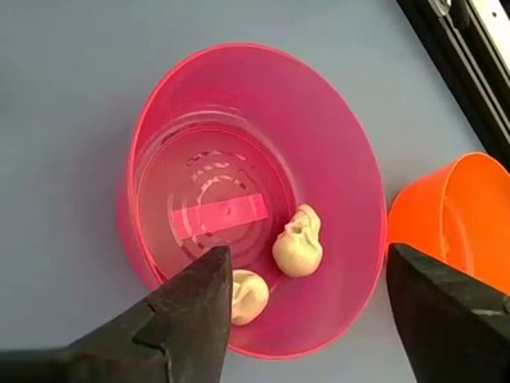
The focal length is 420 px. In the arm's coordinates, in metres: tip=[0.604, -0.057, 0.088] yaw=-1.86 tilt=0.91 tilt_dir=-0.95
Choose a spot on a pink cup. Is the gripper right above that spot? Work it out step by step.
Pink cup: at (251, 147)
Where the gripper would land: (167, 291)
Offset right in the picture ~ 0.036 m
Offset up in the picture ~ 0.071 m
Picture right, in the arm's axes = (cos(yaw), sin(yaw)) = (cos(-1.86), sin(-1.86)) = (-0.285, -0.958)
Picture up, in the arm's axes = (-sin(yaw), cos(yaw)) = (0.958, -0.285)
Move = offset right * picture right + offset up * picture up = 0.036 * (-0.285, -0.958) + 0.071 * (0.958, -0.285) = (0.058, -0.055) m
Target = tip + move = (0.604, -0.057) + (0.058, -0.055) = (0.662, -0.112) m
Distance to move = sqrt(0.058**2 + (-0.055)**2) = 0.080 m
Lined up (within 0.02 m)? 0.080 >= 0.02, so no
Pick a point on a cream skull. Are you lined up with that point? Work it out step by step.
Cream skull: at (298, 249)
Where the gripper would land: (167, 291)
Offset right in the picture ~ 0.052 m
Offset up in the picture ~ 0.021 m
Picture right, in the arm's axes = (cos(yaw), sin(yaw)) = (cos(-1.86), sin(-1.86)) = (-0.285, -0.958)
Picture up, in the arm's axes = (-sin(yaw), cos(yaw)) = (0.958, -0.285)
Move = offset right * picture right + offset up * picture up = 0.052 * (-0.285, -0.958) + 0.021 * (0.958, -0.285) = (0.005, -0.056) m
Target = tip + move = (0.604, -0.057) + (0.005, -0.056) = (0.609, -0.113) m
Distance to move = sqrt(0.005**2 + (-0.056)**2) = 0.056 m
Lined up (within 0.02 m)? 0.056 >= 0.02, so no
